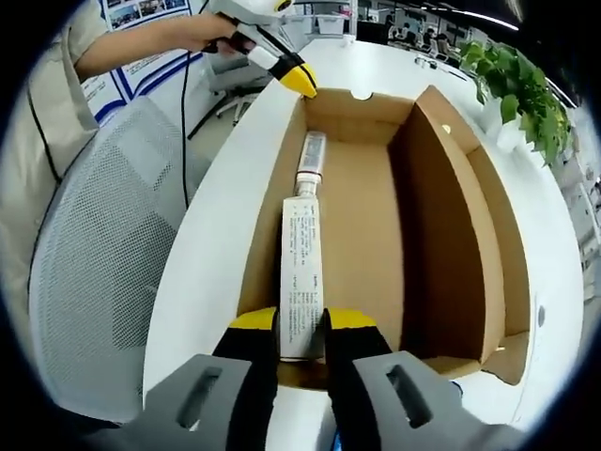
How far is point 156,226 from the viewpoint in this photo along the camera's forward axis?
21.8 cm

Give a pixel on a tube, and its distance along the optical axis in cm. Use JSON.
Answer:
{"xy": [302, 268], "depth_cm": 12.5}

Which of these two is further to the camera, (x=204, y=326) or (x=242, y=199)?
(x=242, y=199)

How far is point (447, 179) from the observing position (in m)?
0.14

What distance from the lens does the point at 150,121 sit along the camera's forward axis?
0.587ft

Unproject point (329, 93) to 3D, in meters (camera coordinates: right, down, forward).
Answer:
(0.035, -0.163, 0.212)

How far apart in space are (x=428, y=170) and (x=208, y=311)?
0.898ft

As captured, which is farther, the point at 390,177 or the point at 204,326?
the point at 390,177

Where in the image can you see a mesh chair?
(103, 282)

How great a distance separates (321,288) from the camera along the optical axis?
0.391 ft

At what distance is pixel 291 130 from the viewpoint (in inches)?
7.25

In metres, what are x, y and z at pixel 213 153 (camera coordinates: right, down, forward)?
(-0.715, -0.557, 1.432)

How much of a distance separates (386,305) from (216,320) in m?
0.17

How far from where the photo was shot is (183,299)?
179mm

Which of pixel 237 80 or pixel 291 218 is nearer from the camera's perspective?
pixel 291 218

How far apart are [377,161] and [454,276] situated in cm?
18.8

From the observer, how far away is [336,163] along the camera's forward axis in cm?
25.4

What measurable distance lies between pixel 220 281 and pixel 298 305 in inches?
4.40

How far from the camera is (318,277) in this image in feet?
0.40
